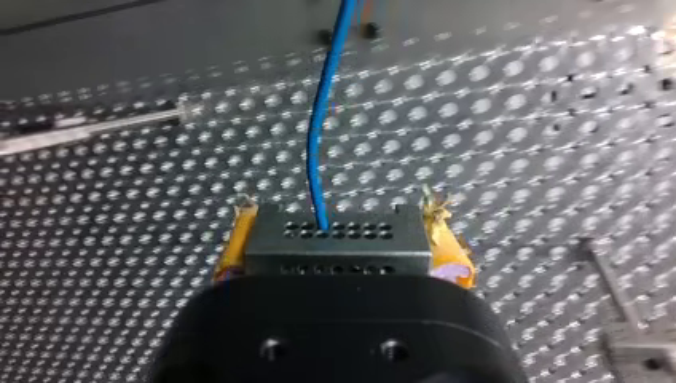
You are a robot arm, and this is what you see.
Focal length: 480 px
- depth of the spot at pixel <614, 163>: 28.9 cm
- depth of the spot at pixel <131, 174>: 40.0 cm
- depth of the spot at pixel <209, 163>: 37.5 cm
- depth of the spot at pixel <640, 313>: 30.9 cm
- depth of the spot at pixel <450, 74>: 30.3 cm
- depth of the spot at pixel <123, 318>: 45.1 cm
